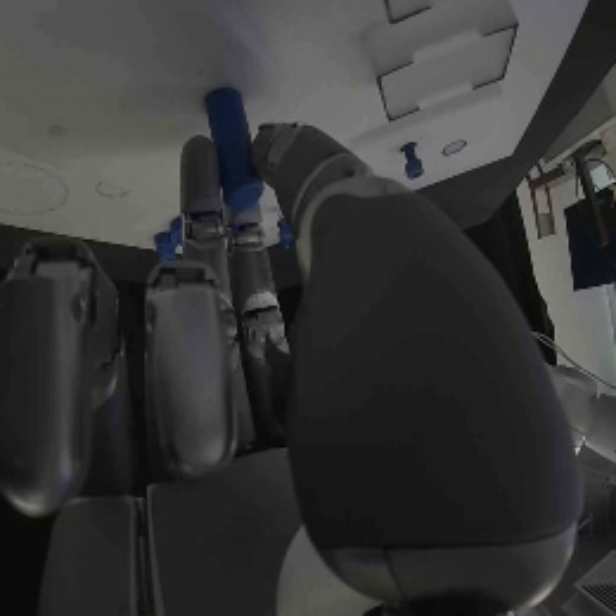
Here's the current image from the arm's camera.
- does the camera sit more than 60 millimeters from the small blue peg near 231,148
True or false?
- True
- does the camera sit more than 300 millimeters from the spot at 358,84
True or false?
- False
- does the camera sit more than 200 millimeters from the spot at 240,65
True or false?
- False
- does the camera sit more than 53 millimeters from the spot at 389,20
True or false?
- True
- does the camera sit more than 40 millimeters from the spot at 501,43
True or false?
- True
